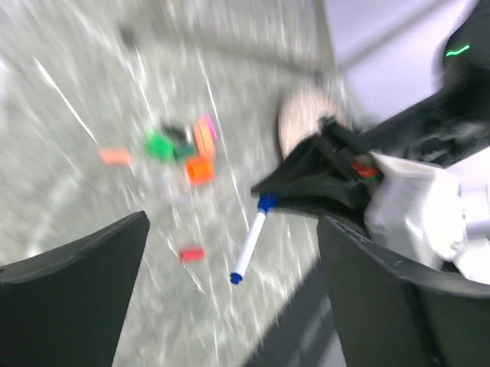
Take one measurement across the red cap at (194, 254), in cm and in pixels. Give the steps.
True size ~ 3.2 cm
Edges: (179, 256), (204, 253)
Apparent size = sqrt((204 - 179)**2 + (256 - 253)**2) = 25 px
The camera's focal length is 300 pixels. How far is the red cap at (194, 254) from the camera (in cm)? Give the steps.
Distance from the camera = focal length * true size / apparent size = 300 * 3.2 / 25 = 38.4 cm
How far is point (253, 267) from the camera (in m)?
0.43
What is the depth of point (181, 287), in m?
0.36
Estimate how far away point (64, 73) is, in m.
0.33
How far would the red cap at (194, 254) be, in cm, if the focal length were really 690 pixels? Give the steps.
Distance from the camera = focal length * true size / apparent size = 690 * 3.2 / 25 = 88.3 cm
